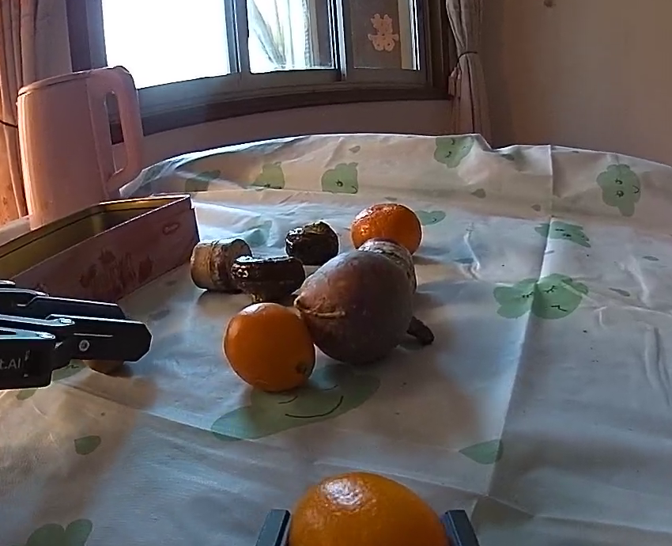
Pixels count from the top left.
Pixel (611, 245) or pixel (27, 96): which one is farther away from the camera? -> pixel (27, 96)
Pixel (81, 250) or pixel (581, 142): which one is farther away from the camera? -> pixel (581, 142)
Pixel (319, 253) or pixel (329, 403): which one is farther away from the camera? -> pixel (319, 253)
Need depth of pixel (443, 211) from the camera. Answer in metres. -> 0.442
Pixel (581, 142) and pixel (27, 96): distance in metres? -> 2.444
